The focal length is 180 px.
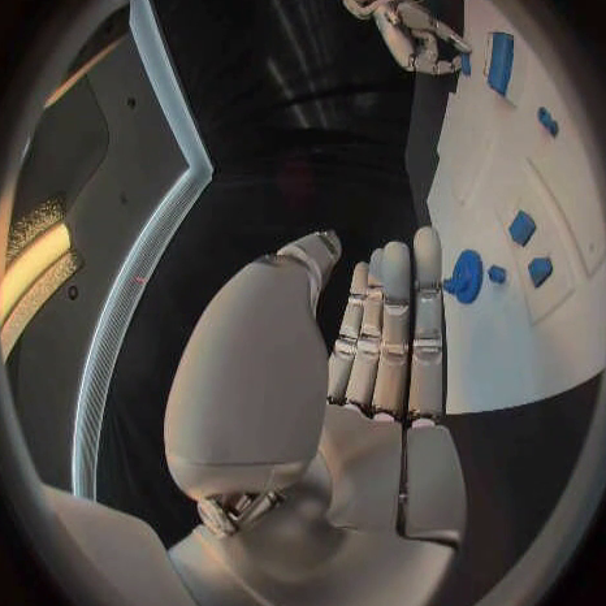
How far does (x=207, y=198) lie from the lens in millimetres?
1266

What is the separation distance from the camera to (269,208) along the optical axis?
40.51 inches

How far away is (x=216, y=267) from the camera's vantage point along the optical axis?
0.967 meters

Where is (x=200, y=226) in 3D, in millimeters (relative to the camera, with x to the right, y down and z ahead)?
(-764, -452, 1142)

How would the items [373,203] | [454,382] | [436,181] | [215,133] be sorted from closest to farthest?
[454,382] < [436,181] < [373,203] < [215,133]

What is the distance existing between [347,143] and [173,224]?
1.433 metres

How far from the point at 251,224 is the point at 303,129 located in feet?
2.102

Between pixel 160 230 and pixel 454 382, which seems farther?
pixel 160 230

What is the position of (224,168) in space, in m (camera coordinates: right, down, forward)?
(-0.759, -1.027, 1.402)

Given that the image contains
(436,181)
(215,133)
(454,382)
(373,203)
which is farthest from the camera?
(215,133)

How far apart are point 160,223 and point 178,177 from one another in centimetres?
39.0

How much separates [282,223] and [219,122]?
3.605 ft

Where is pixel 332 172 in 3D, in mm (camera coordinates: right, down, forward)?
(187, -683, 1017)

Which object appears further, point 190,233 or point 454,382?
point 190,233

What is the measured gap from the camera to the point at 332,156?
102.1 cm

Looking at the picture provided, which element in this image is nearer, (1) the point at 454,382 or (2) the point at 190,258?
(1) the point at 454,382

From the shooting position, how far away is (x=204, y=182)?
4.487ft

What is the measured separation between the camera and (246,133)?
112.3 centimetres

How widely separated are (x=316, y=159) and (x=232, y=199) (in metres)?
0.657

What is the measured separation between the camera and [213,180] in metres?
1.354

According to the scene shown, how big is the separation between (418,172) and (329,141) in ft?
2.543

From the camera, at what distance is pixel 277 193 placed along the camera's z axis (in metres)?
1.062

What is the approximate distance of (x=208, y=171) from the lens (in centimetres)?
138.5
